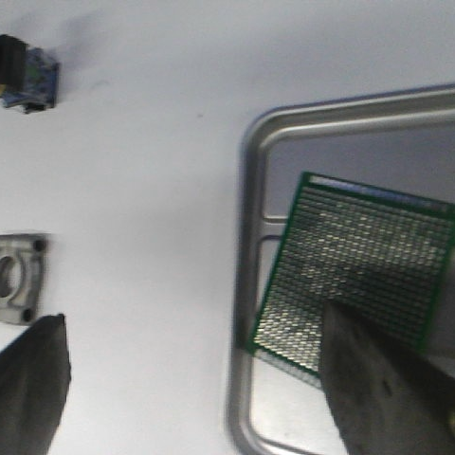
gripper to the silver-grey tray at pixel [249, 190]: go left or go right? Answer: right
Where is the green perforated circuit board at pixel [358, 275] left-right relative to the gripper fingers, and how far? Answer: 6.2 centimeters right.
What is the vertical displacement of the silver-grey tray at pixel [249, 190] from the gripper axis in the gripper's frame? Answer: A correction of 0.9 centimeters up.
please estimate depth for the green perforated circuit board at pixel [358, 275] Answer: It's about 17.7 centimeters away.
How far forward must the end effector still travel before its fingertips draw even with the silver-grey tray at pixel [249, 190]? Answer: 10.0 centimeters forward.
